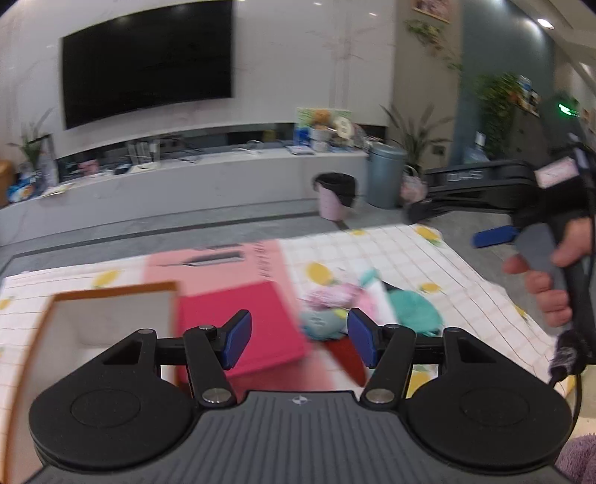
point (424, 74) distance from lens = 1.75 m
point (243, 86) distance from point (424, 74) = 1.43 m
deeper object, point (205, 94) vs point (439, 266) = Point (205, 94)
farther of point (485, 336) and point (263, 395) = Point (485, 336)
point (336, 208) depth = 1.51 m
